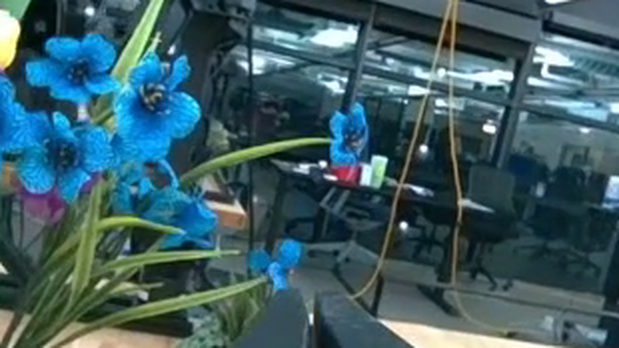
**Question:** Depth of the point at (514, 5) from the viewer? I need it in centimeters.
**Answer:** Approx. 456 centimetres.

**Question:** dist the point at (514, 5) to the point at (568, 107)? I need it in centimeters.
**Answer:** Approx. 80 centimetres.

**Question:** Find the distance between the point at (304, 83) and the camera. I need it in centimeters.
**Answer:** Approx. 443 centimetres.

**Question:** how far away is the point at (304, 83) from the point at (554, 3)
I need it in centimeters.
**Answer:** Approx. 177 centimetres.

